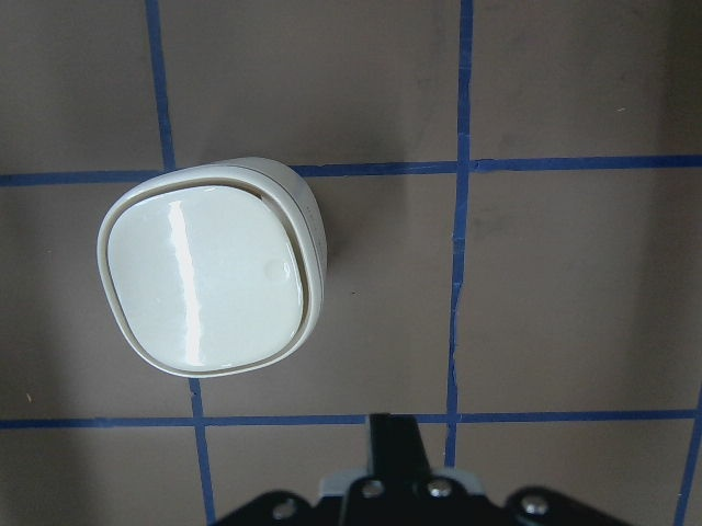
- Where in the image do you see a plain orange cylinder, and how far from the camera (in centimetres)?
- I don't see a plain orange cylinder.
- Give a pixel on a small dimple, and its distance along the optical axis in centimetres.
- [269, 266], 30.0 cm
